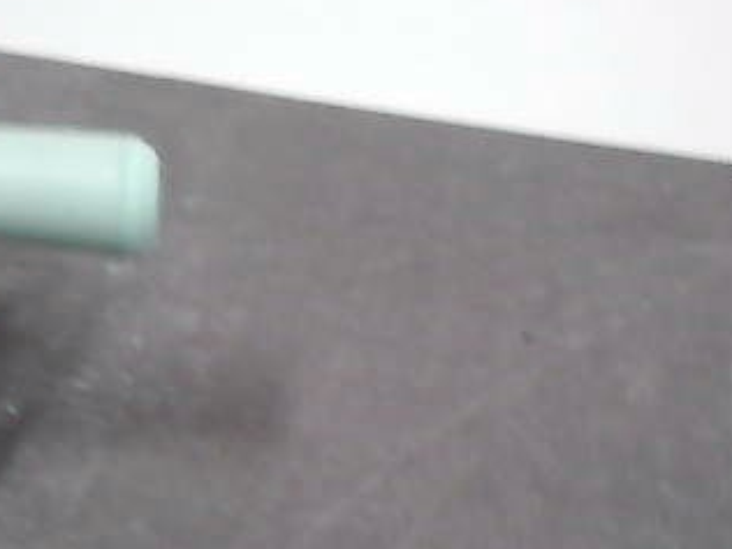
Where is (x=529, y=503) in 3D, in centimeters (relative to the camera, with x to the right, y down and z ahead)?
(5.8, 8.1, 36.5)

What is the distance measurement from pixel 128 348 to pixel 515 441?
0.158m

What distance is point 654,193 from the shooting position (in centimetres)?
66.6

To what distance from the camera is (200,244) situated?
1.673 ft

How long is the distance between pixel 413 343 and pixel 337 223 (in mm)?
122

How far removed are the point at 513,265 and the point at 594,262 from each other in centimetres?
4.8

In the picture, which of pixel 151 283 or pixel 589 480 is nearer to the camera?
pixel 589 480

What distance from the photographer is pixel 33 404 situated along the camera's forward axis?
1.232 feet

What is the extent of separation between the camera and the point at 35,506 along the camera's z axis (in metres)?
0.327

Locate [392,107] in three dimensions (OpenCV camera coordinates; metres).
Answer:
(0.018, -0.115, 0.741)

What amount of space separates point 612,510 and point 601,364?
104mm

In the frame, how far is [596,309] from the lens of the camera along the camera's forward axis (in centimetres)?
50.9

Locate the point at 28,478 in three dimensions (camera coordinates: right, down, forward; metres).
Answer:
(-0.111, 0.067, 0.338)

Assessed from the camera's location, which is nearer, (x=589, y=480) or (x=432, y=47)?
(x=589, y=480)

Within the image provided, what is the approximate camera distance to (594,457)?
15.61 inches

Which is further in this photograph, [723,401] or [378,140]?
[378,140]

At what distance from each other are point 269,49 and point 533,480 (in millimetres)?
439

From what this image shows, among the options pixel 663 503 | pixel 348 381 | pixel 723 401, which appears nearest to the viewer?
pixel 663 503

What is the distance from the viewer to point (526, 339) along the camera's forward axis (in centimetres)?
47.5

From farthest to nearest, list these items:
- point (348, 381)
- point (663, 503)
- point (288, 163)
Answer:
point (288, 163) → point (348, 381) → point (663, 503)

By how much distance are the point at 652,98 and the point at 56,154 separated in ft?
1.749

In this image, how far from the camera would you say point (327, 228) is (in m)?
0.548

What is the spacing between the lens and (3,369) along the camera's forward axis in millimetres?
392
